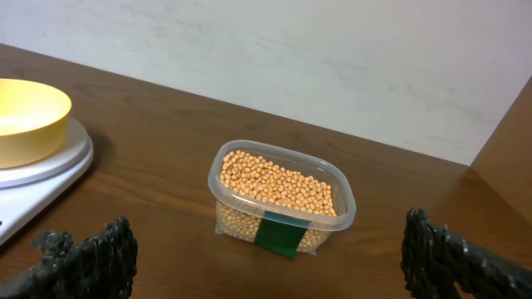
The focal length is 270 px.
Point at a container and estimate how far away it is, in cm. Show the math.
Pixel: (241, 208)
Opposite edges: (208, 180), (353, 216)
Size in pixels = √((353 − 208)² + (216 − 180)²) = 149 px
True size ≈ 14.7 cm
Distance = focal length × true size / size in pixels = 270 × 14.7 / 149 = 26.6 cm
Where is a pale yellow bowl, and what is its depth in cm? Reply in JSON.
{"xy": [36, 105], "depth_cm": 30.3}
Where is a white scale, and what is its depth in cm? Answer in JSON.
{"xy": [34, 183], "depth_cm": 26.5}
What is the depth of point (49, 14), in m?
0.532
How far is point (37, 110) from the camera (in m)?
0.305
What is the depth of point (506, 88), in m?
0.591
